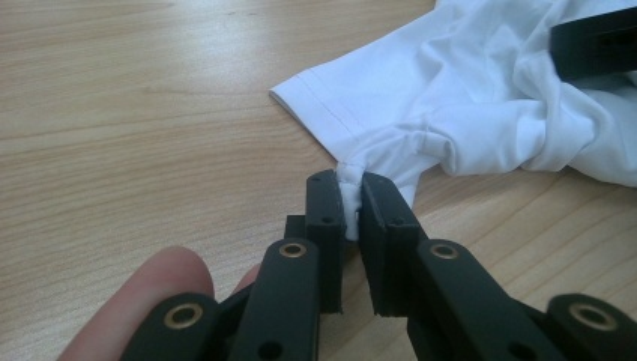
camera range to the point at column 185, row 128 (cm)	12.5
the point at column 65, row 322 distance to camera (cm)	8.6
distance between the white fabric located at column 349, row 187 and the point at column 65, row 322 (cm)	8.5
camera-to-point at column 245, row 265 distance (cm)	10.1
